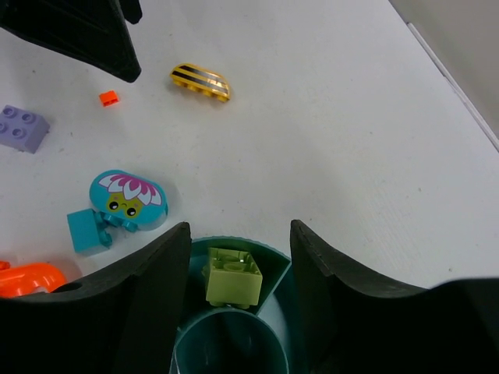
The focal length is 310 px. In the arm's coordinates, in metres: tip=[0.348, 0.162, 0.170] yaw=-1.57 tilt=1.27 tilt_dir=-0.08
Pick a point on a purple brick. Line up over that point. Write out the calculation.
Purple brick: at (23, 128)
Where the gripper would land: (222, 252)
Gap right in the image ≈ -0.168 m
Gap up in the image ≈ 0.112 m
Image right, in the arm's axes = (cos(yaw), sin(yaw)) = (cos(-1.57), sin(-1.57)) = (0.001, -1.000)
Image up, in the arm's axes = (-sin(yaw), cos(yaw)) = (1.000, 0.001)
Move = gap right · image right + gap up · image up = -0.168 · (0.001, -1.000) + 0.112 · (1.000, 0.001) = (0.112, 0.168) m
Goal = tip + move = (0.348, 0.162) + (0.112, 0.168) = (0.460, 0.330) m
Length of the move = √(0.112² + 0.168²) = 0.202 m
Lined up to begin with (within 0.02 m)? 0.202 ≥ 0.02, so no
